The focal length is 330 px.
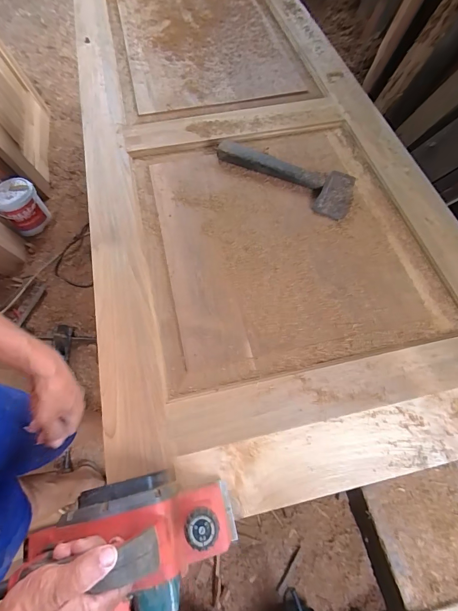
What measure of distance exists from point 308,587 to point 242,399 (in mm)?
765

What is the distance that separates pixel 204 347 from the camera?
615mm

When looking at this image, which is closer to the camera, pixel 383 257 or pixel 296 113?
pixel 383 257

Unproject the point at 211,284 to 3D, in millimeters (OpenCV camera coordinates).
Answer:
(-37, -44, 667)

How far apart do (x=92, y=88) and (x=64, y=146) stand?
0.947m

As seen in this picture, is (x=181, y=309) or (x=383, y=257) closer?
(x=181, y=309)

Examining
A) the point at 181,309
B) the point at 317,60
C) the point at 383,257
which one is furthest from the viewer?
the point at 317,60

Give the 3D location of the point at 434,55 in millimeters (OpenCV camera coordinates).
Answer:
(713, -870, 1123)

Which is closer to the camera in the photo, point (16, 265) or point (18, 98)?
point (16, 265)

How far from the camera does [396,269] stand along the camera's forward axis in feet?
2.297

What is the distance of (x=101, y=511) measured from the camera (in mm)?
420

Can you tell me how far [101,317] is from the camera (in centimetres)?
62.3

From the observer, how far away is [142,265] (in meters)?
0.672

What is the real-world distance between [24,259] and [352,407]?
1.420m

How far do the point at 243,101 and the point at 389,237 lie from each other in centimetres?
57.3

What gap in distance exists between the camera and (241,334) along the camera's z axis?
0.625 meters

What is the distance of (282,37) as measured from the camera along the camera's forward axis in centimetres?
107.7

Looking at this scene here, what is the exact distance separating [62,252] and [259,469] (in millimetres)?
1294

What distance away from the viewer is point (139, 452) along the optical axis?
0.530 metres

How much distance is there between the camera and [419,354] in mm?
619

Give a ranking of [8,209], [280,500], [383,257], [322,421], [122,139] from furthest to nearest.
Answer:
[8,209]
[122,139]
[383,257]
[322,421]
[280,500]

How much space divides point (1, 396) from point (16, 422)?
5.4 centimetres

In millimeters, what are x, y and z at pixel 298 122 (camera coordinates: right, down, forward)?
(190, -505, 884)
